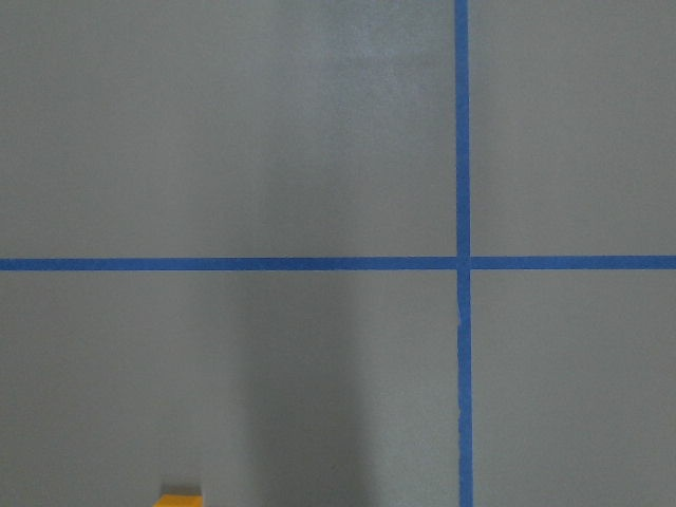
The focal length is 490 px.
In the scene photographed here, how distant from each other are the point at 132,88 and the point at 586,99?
35.1 cm

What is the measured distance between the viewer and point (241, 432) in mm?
372

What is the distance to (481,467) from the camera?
355 mm

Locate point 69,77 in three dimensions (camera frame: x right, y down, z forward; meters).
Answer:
(-0.221, -0.143, 0.399)

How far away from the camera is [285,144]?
0.38 metres

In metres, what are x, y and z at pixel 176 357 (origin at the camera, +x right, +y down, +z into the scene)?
(-0.126, 0.082, 0.380)

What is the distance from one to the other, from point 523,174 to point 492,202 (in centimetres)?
3.0

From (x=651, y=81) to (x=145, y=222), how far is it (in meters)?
0.40

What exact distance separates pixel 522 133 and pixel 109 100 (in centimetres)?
32.5

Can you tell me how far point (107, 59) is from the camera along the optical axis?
396 mm

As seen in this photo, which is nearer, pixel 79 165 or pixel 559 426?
pixel 559 426

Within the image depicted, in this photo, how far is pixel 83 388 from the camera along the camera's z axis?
38.5 centimetres

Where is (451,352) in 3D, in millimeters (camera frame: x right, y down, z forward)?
(83, 74, 361)

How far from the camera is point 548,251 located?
0.36m

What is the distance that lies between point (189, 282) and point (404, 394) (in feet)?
0.61

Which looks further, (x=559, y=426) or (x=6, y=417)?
(x=6, y=417)

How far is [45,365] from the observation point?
1.277 feet

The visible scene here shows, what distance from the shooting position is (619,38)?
359 mm

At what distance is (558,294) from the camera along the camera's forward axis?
35.5 centimetres

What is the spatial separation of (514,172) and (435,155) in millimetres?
59
